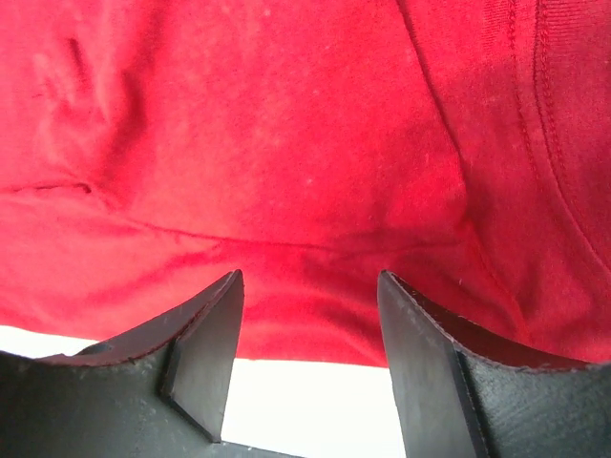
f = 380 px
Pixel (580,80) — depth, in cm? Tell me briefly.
Roughly 10.9 centimeters.
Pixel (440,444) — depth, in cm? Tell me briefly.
Roughly 8.0 centimeters.
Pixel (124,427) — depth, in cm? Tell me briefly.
Roughly 6.1 centimeters.
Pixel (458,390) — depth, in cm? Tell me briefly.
Roughly 6.9 centimeters.
